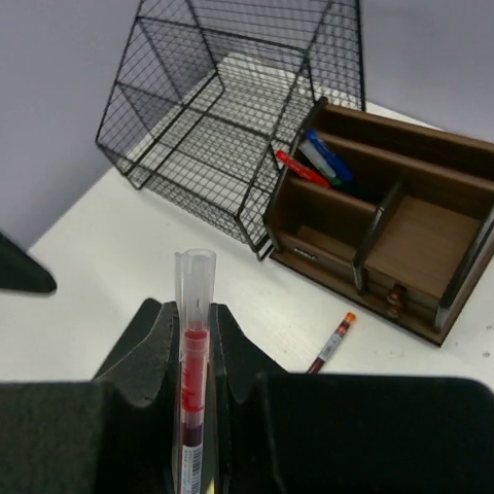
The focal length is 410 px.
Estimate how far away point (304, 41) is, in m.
0.54
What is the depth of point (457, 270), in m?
0.31
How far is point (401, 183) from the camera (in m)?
0.35
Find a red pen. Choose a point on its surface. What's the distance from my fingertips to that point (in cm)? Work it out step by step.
Where the fingertips would meet: pixel (194, 313), depth: about 14.9 cm
Red pen: pixel (303, 172), depth: about 39.1 cm
Forward = object depth - fingertip depth = 39.1 - 14.9 = 24.2 cm
Right of the fingertips: about 10.2 cm
Down from the fingertips: about -9.8 cm
Straight-line distance = sqrt(forward^2 + right^2 + down^2) = sqrt(24.2^2 + 10.2^2 + (-9.8)^2) = 28.0 cm
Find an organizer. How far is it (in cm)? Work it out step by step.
Position in the image: (406, 246)
Edges: (345, 297), (429, 128)
Apparent size = sqrt((429 - 345)^2 + (297 - 128)^2) = 189 px
Real size: about 17.7 cm
Depth = focal length * real size / apparent size = 410 * 17.7 / 189 = 38.4 cm
